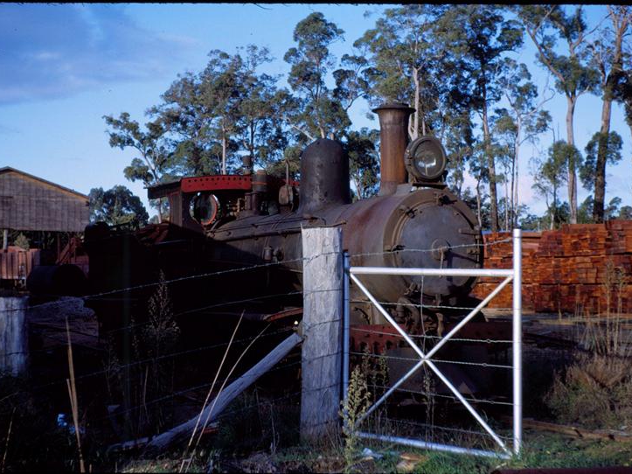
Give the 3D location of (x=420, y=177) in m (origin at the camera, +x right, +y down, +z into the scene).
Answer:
(1.16, -0.67, 7.03)

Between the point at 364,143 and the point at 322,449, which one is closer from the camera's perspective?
the point at 322,449

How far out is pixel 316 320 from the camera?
4.84 m

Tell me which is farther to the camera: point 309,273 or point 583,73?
point 583,73

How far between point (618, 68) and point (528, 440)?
26.8m

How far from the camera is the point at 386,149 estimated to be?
7.69 meters

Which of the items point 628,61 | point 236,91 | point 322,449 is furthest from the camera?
point 236,91

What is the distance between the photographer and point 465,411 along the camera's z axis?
6273 millimetres

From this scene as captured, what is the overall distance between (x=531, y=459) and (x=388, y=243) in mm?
2851

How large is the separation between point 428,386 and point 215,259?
5.46 m

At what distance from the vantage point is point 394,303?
20.5 ft

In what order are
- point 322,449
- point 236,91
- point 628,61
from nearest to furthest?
point 322,449
point 628,61
point 236,91

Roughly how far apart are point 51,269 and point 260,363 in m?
8.37

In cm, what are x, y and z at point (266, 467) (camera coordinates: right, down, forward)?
(-32, 149, 410)

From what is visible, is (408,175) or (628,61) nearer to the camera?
(408,175)

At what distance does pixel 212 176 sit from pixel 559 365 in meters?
6.11

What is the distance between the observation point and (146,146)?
36.9m

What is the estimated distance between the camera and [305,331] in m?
4.86

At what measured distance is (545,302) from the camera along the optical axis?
16968 millimetres

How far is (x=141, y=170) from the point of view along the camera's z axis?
37.1 m

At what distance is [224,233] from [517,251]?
6.18 metres

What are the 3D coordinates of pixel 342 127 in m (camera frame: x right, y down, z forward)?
(1.32, -5.54, 31.90)

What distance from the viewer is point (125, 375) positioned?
5796 mm
